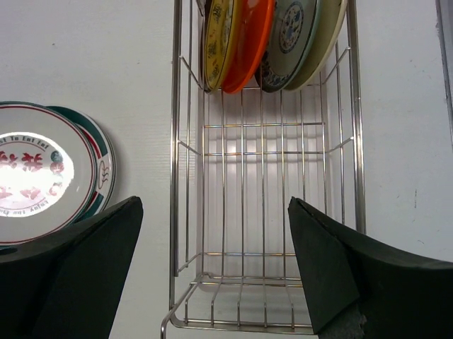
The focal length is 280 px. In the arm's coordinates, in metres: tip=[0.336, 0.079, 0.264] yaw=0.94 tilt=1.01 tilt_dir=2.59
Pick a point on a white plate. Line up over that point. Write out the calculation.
White plate: pixel (47, 162)
Going straight down, the gripper lands at: (243, 206)
Error right in the image ≈ -0.293 m
Error up in the image ≈ 0.062 m
Image right, in the arm's axes = (cos(yaw), sin(yaw)) = (cos(0.94), sin(0.94)) = (0.590, 0.808)
Image up, in the arm's axes = (-sin(yaw), cos(yaw)) = (-0.808, 0.590)
Move = error right × image right + error up × image up = -0.293 × (0.590, 0.808) + 0.062 × (-0.808, 0.590) = (-0.223, -0.200) m
Goal = tip + move = (0.336, 0.079) + (-0.223, -0.200) = (0.113, -0.121) m
Distance to move = √((-0.223)² + (-0.200)²) = 0.300 m
Lined up already (within 0.02 m)? 0.300 ≥ 0.02, so no
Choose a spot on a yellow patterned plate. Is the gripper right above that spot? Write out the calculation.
Yellow patterned plate: pixel (224, 21)
Going straight down, the gripper lands at: (243, 206)
Error right in the image ≈ -0.018 m
Error up in the image ≈ 0.223 m
Image right, in the arm's axes = (cos(yaw), sin(yaw)) = (cos(0.94), sin(0.94)) = (0.590, 0.808)
Image up, in the arm's axes = (-sin(yaw), cos(yaw)) = (-0.808, 0.590)
Move = error right × image right + error up × image up = -0.018 × (0.590, 0.808) + 0.223 × (-0.808, 0.590) = (-0.191, 0.117) m
Goal = tip + move = (0.336, 0.079) + (-0.191, 0.117) = (0.145, 0.196) m
Distance to move = √((-0.191)² + 0.117²) = 0.224 m
Lined up (within 0.02 m)? 0.224 ≥ 0.02, so no
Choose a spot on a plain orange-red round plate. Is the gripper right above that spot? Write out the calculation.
Plain orange-red round plate: pixel (255, 39)
Going straight down, the gripper lands at: (243, 206)
Error right in the image ≈ 0.020 m
Error up in the image ≈ 0.164 m
Image right, in the arm's axes = (cos(yaw), sin(yaw)) = (cos(0.94), sin(0.94)) = (0.590, 0.808)
Image up, in the arm's axes = (-sin(yaw), cos(yaw)) = (-0.808, 0.590)
Move = error right × image right + error up × image up = 0.020 × (0.590, 0.808) + 0.164 × (-0.808, 0.590) = (-0.121, 0.113) m
Goal = tip + move = (0.336, 0.079) + (-0.121, 0.113) = (0.215, 0.192) m
Distance to move = √((-0.121)² + 0.113²) = 0.166 m
Lined up (within 0.02 m)? 0.166 ≥ 0.02, so no
